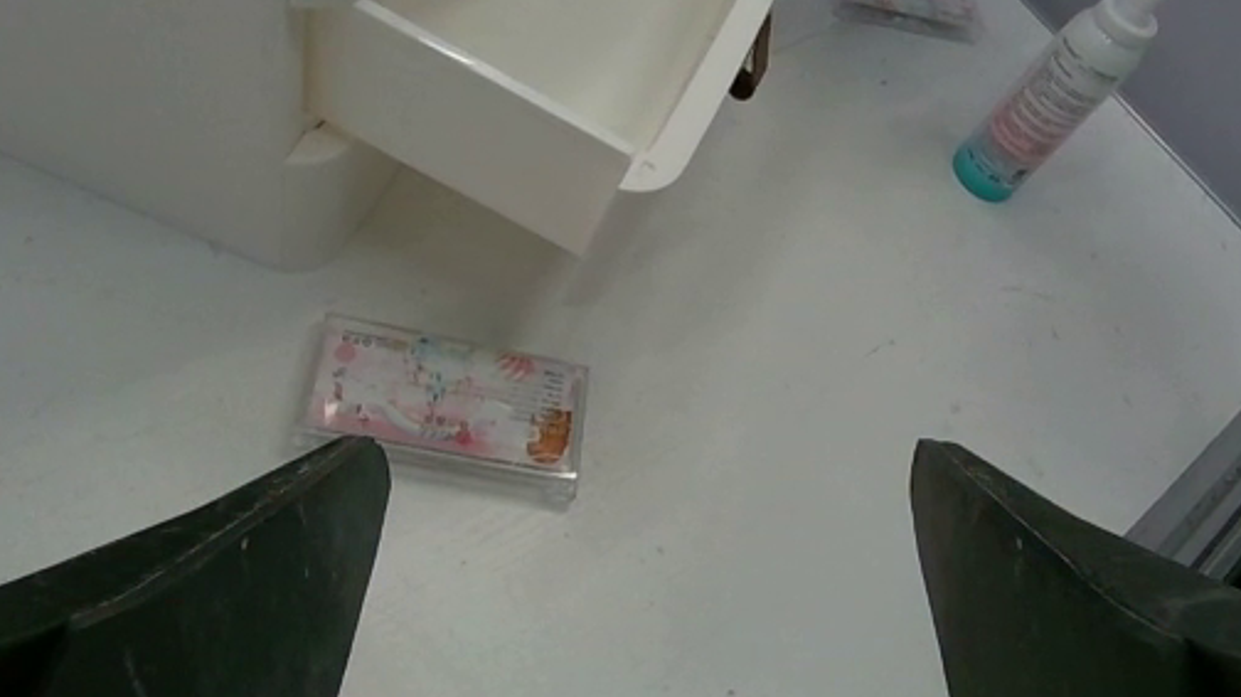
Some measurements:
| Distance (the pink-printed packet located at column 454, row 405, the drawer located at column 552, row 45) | 16.4 cm |
